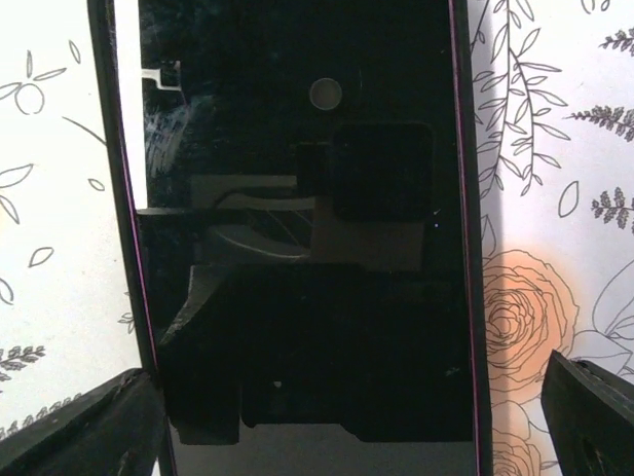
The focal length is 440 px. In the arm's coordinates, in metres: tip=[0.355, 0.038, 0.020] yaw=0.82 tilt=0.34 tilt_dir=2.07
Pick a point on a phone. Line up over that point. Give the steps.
Phone: at (310, 242)
Spot straight below the gripper: (357, 366)
Error right in the picture ~ -0.010 m
Error up in the picture ~ 0.031 m
Picture right, in the arm's axes = (cos(yaw), sin(yaw)) = (cos(0.82), sin(0.82)) = (0.682, 0.731)
Picture up, in the arm's axes = (-sin(yaw), cos(yaw)) = (-0.731, 0.682)
Move = error right * picture right + error up * picture up = -0.010 * (0.682, 0.731) + 0.031 * (-0.731, 0.682) = (-0.029, 0.014) m
New position = tip + move = (0.355, 0.038) + (-0.029, 0.014) = (0.326, 0.052) m
Length of the move = sqrt((-0.029)**2 + 0.014**2) = 0.032 m
Lined up before moving (within 0.02 m)? 0.032 >= 0.02, so no
